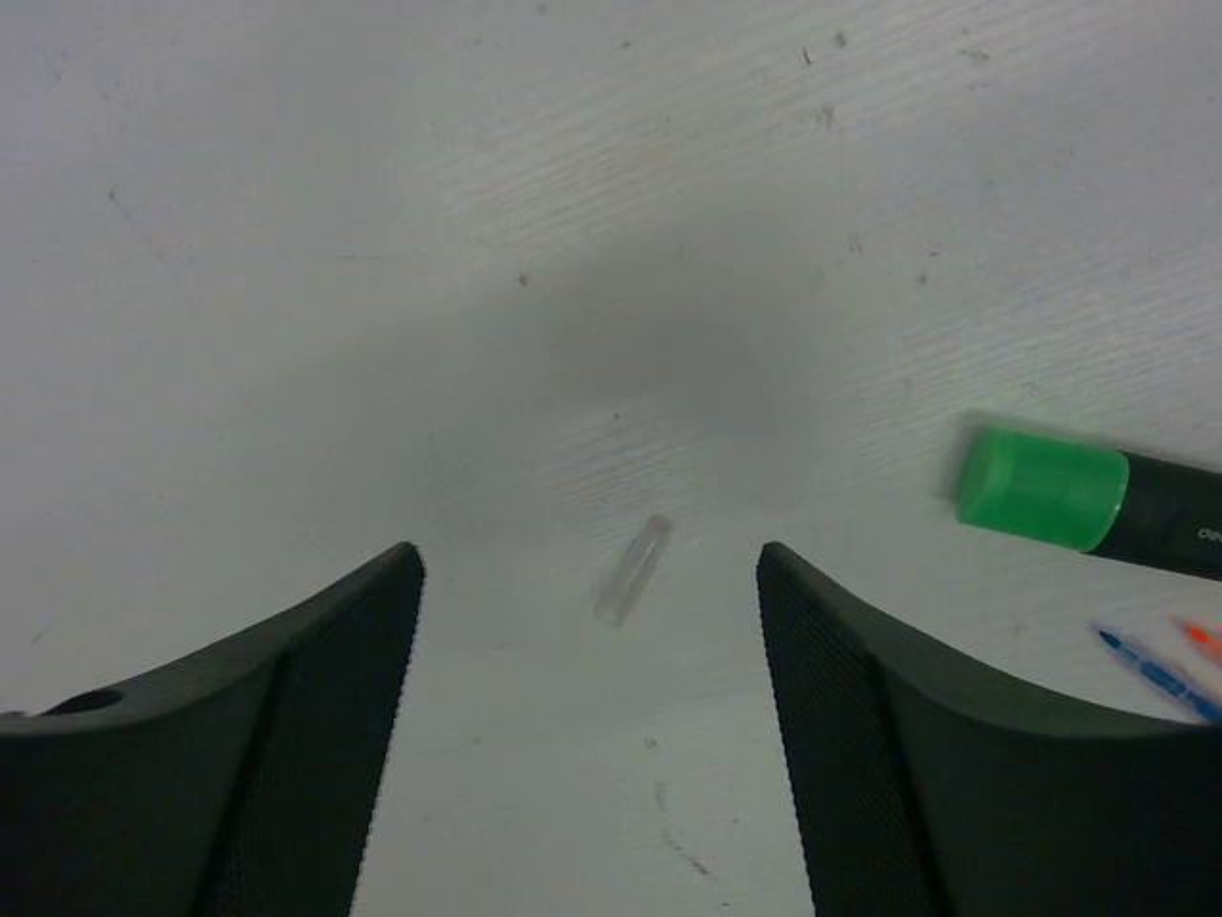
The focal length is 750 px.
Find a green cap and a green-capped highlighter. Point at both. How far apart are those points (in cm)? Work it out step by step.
Green cap: pixel (1041, 488), depth: about 17.7 cm
Green-capped highlighter: pixel (1100, 501), depth: about 17.6 cm
Difference in the image plane: about 1.4 cm
Depth difference = 17.7 - 17.6 = 0.1 cm
Total distance = sqrt(difference in the image plane^2 + depth difference^2) = sqrt(1.4^2 + 0.1^2) = 1.4 cm
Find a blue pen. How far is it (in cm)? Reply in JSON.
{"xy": [1131, 654], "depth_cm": 20.2}
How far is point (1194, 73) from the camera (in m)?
0.158
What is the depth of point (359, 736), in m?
0.114
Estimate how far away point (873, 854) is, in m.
0.087
